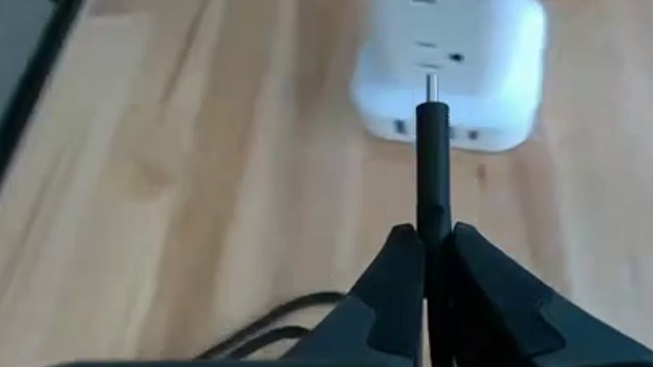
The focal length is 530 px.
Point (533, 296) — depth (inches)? Somewhere near 2.8 inches.
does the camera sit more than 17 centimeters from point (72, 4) yes
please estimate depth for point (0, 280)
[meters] About 0.260 meters.
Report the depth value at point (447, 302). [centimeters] Looks like 9.2 centimeters.
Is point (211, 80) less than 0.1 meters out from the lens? no
